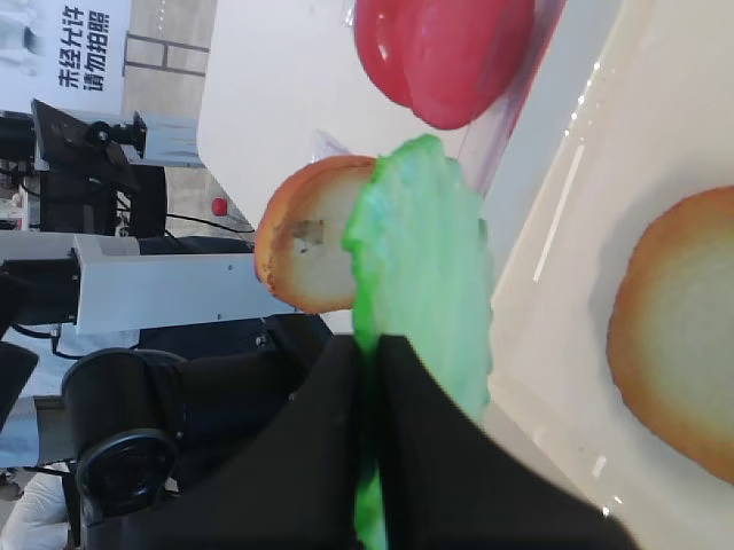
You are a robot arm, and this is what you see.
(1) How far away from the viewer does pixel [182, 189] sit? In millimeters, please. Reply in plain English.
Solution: Pixel [182, 189] has a depth from the camera of 2697 mm.
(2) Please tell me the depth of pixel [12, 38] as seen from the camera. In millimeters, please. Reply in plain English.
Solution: The estimated depth of pixel [12, 38] from the camera is 2093 mm.
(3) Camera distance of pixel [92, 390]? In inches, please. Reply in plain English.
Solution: The camera sees pixel [92, 390] at a depth of 15.5 in.
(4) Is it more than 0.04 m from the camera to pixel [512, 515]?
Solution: Yes.
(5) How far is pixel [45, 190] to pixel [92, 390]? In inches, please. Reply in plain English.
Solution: From pixel [45, 190] to pixel [92, 390] it is 93.9 in.
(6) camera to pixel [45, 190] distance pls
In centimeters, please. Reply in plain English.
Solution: The camera is separated from pixel [45, 190] by 242.1 cm.
